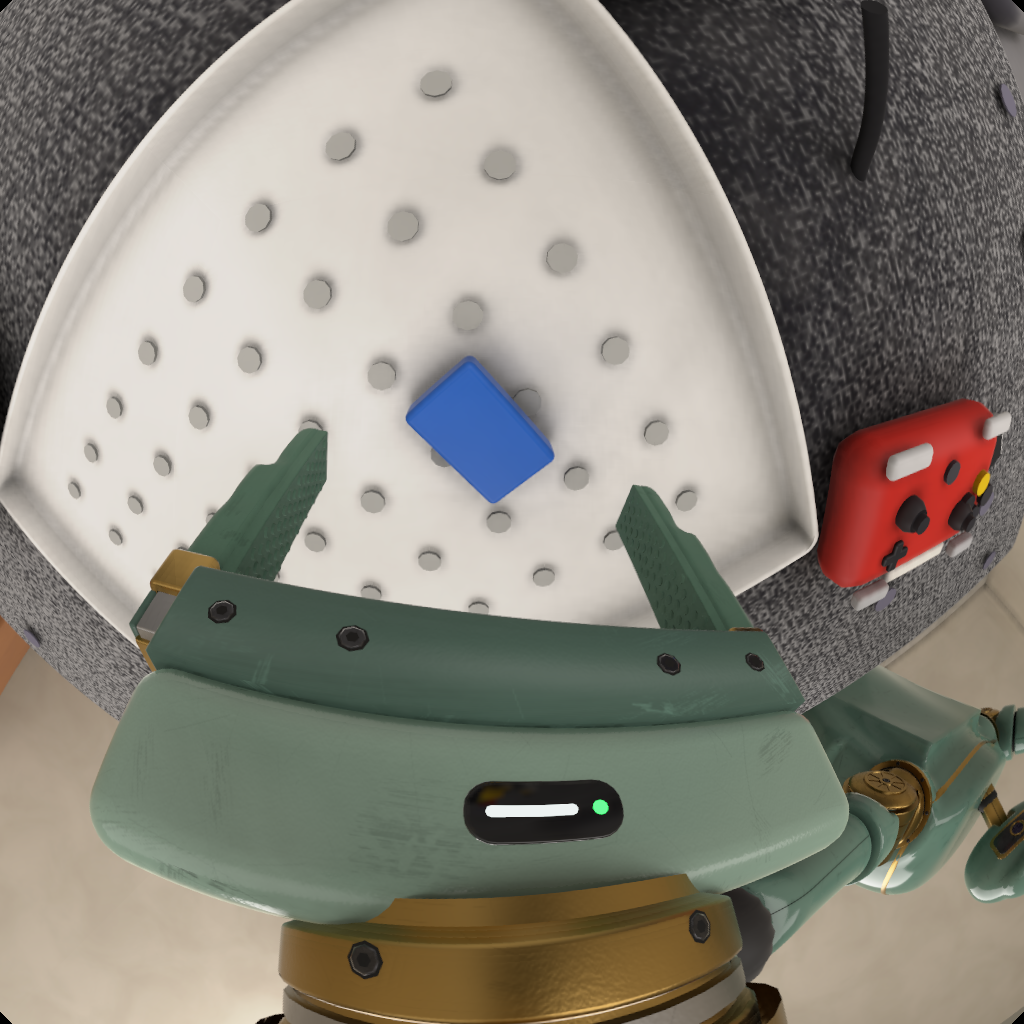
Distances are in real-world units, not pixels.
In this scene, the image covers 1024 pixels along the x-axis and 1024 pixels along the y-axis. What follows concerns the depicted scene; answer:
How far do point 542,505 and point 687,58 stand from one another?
8.80 inches

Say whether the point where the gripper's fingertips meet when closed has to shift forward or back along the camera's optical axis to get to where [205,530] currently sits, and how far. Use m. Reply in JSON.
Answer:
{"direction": "back", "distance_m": 0.071}

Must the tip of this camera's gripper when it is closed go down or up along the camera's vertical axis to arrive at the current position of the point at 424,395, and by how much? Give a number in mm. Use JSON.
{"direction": "up", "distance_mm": 35}

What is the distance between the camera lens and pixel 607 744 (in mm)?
51

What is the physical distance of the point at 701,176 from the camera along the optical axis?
0.362 feet

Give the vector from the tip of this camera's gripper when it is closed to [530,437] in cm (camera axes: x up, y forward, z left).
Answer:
(1.9, 1.8, -1.8)

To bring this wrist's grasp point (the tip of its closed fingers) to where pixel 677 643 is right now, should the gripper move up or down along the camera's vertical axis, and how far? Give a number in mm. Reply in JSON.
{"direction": "down", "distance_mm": 35}

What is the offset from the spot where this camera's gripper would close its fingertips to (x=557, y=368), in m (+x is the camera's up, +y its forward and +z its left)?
(0.048, 0.019, -0.030)

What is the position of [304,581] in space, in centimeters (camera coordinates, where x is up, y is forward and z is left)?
(-4.0, 22.5, 11.8)

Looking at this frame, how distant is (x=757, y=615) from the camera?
27.9cm

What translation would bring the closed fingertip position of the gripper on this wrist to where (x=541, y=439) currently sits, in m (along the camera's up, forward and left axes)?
(0.018, 0.021, -0.023)

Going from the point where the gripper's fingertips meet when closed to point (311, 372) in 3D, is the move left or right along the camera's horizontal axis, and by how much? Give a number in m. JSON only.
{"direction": "left", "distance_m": 0.074}

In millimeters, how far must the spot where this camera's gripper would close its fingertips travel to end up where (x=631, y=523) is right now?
57

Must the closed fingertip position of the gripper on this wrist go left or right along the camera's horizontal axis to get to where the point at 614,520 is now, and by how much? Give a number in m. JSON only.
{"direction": "right", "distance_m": 0.063}

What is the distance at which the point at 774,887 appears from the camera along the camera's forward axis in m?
0.182

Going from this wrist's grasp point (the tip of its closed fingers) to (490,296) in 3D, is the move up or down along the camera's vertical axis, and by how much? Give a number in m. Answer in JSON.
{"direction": "up", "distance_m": 0.072}

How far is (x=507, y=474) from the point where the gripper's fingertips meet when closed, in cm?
2.8

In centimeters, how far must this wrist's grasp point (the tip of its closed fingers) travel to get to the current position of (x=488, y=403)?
3.2

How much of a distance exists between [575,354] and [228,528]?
0.141 m

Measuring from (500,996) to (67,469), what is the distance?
0.325 m
